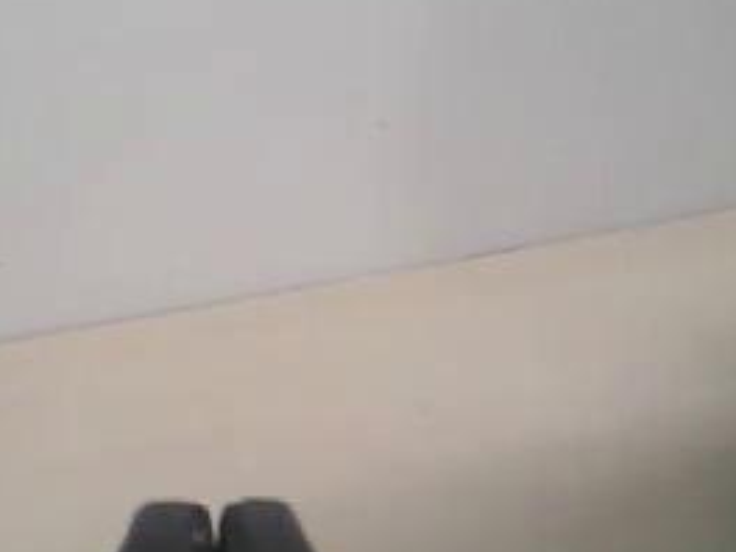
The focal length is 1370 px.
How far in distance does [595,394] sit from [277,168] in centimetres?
19.6

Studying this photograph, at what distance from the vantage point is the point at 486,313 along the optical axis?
63.2cm

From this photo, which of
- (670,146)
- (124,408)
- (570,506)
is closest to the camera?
(570,506)

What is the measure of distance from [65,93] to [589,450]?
0.285m

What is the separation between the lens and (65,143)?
63.7cm

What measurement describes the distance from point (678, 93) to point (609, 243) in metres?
0.082

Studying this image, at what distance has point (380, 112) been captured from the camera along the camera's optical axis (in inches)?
26.04

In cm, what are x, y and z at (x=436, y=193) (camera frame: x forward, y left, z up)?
(68.8, -3.4, 4.1)

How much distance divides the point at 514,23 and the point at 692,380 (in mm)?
195

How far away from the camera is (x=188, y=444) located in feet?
1.848

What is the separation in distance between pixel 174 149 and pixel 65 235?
0.228 feet

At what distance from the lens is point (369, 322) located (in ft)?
2.107

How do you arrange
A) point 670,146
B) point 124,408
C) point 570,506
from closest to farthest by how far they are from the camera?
point 570,506 → point 124,408 → point 670,146

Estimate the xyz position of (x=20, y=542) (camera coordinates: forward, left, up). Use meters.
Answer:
(0.514, 0.131, -0.101)

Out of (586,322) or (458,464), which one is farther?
(586,322)

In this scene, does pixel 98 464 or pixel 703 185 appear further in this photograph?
pixel 703 185

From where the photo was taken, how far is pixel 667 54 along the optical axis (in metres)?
0.680

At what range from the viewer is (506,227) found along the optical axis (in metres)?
0.704

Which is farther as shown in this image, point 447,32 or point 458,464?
point 447,32

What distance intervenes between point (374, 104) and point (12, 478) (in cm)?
24.5

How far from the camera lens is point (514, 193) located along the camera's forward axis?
0.697 metres

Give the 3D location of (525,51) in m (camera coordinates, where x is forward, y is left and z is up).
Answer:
(0.663, -0.074, 0.107)

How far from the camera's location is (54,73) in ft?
2.034
